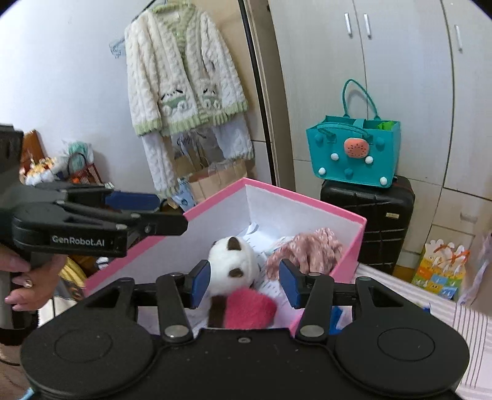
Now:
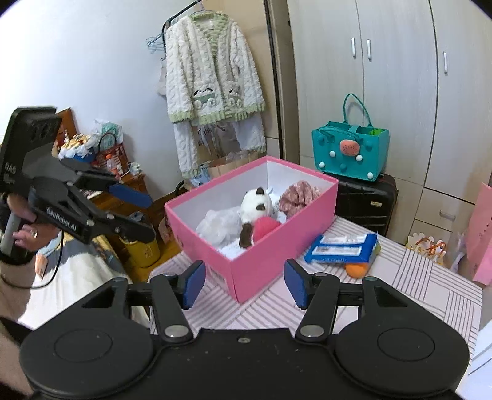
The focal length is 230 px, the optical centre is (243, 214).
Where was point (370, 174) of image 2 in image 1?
[383, 179]
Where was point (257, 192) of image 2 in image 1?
[229, 247]
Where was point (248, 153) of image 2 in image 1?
[233, 162]
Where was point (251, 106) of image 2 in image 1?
[231, 107]
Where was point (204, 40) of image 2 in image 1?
[168, 35]
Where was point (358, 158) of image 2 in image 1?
[368, 160]
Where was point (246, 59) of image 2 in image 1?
[220, 51]
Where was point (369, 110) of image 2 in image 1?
[374, 99]
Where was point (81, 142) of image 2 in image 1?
[46, 167]
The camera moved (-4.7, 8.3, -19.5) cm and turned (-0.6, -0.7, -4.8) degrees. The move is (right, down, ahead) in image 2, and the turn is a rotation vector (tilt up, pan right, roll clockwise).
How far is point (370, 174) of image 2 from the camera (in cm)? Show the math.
In image 1: (383, 179)
Lens distortion: too large to triangulate
Depth by eye ≈ 84.4 cm
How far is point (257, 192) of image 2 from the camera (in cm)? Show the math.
In image 1: (229, 247)
Lens distortion: small
Corrected for the turn = (229, 247) rotated by (0.6, 0.7, 4.8) degrees = (229, 243)
Shift in y = 243 − 192 = 51 px
Pixels from centre = 243 − 214 = 29 px
Depth = (focal length × move down − pixels from centre × move ahead) ÷ shift = (230 × 8.3 − 29 × (-19.5)) ÷ 51 = (1909 − (-565.5)) ÷ 51 = 2474.5 ÷ 51 = 48.5 cm
